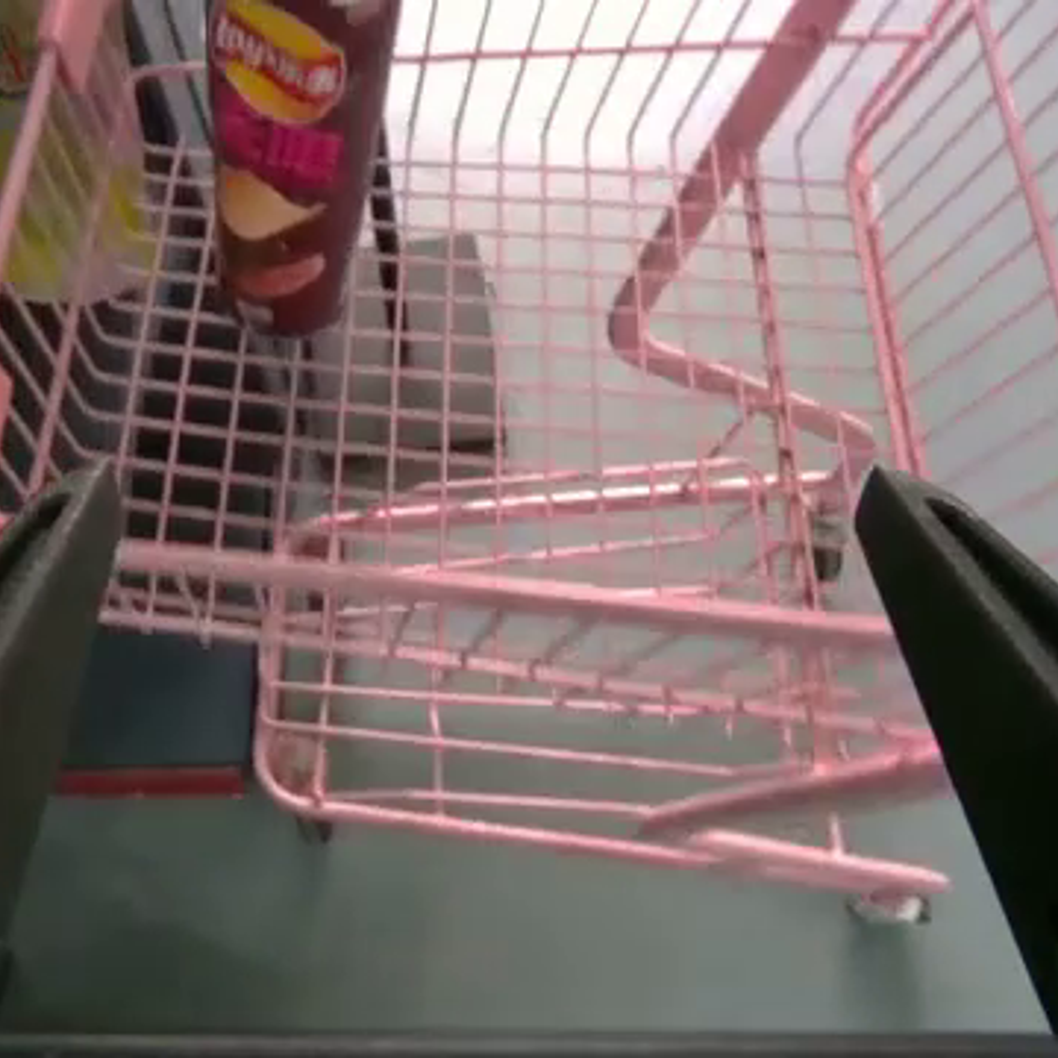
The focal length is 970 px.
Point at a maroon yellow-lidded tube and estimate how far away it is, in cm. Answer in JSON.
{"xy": [301, 54], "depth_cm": 32.5}
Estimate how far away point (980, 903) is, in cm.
94.2
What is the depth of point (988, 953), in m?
0.925
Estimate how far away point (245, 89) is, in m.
0.348
